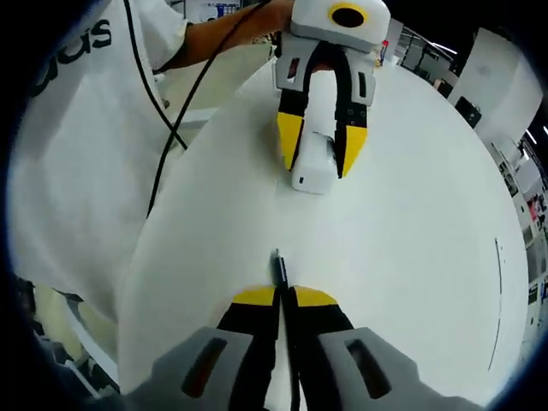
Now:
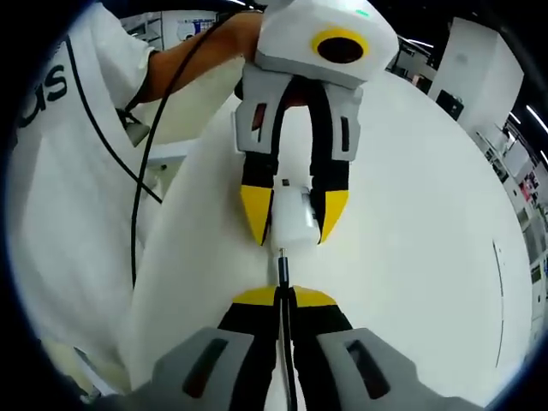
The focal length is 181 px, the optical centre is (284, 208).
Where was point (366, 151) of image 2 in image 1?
[382, 126]
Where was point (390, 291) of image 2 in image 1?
[400, 243]
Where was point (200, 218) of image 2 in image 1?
[228, 154]
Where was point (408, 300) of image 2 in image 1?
[417, 257]
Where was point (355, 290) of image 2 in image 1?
[369, 233]
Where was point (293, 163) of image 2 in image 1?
[318, 124]
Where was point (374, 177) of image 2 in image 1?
[388, 147]
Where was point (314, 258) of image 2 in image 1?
[332, 197]
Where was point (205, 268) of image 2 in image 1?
[228, 194]
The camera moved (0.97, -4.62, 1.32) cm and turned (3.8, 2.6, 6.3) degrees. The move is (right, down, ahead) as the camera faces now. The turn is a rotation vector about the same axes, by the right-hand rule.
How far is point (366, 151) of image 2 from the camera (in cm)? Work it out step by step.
Match in image 1: (382, 126)
Lens distortion: too large to triangulate
Depth ~ 24.4 cm
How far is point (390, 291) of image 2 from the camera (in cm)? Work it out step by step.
Match in image 1: (400, 243)
Lens distortion: too large to triangulate
Depth ~ 13.4 cm
